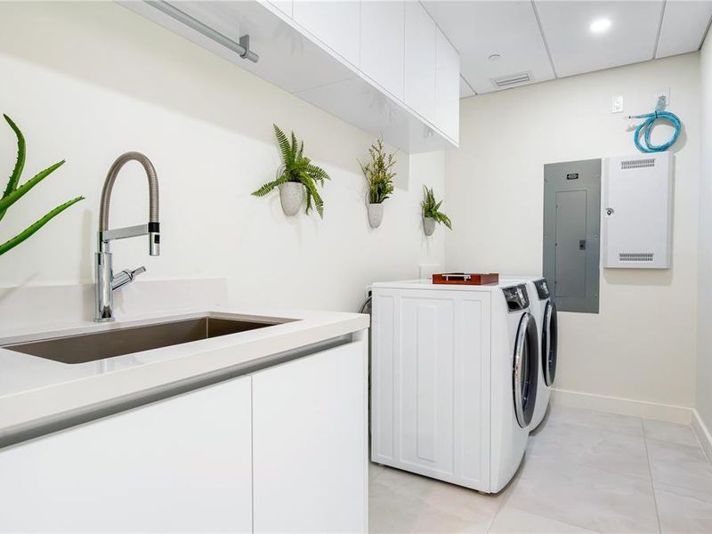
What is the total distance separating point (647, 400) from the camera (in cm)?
305

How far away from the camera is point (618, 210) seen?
3064 millimetres

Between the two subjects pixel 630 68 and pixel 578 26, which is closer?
pixel 578 26

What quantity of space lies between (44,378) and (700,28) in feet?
11.7

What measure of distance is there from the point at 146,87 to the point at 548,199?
296 centimetres

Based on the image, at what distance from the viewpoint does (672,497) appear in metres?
1.98

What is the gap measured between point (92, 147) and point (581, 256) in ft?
10.4

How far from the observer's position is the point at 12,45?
1109mm

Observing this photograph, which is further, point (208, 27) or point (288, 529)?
point (208, 27)

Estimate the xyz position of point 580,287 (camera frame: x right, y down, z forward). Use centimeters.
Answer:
(172, 16, 325)

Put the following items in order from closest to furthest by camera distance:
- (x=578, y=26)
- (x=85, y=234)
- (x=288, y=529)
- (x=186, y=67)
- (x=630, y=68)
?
(x=288, y=529) < (x=85, y=234) < (x=186, y=67) < (x=578, y=26) < (x=630, y=68)

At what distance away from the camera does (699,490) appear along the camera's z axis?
2038 mm

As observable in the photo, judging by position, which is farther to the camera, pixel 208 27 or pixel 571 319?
pixel 571 319

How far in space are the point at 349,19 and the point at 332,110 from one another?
594 mm

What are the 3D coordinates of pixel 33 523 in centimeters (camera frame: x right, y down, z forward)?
(-43, 34, 58)

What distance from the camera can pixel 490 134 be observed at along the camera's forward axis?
143 inches

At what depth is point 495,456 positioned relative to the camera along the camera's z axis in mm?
1962

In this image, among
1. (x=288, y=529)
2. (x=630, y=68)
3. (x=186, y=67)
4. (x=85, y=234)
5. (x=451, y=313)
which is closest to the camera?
(x=288, y=529)

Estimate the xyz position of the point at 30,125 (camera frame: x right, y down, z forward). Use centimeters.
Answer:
(-85, -37, 114)

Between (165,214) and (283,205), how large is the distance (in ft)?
1.85

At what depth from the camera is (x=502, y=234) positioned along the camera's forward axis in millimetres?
3579

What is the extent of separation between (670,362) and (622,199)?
3.93 ft

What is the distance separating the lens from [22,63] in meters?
1.13
